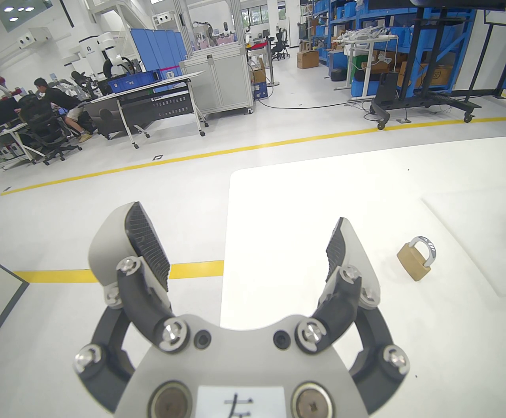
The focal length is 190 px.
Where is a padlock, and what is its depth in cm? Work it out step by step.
Pixel: (415, 260)
Edges: (406, 243), (430, 269)
Apparent size = sqrt((430 - 406)**2 + (269 - 243)**2) = 35 px
True size ~ 4.3 cm
Distance from the camera = focal length * true size / apparent size = 190 * 4.3 / 35 = 23.3 cm
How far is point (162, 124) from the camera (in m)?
3.319
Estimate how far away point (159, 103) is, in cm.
255.8
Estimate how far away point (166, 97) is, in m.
2.557
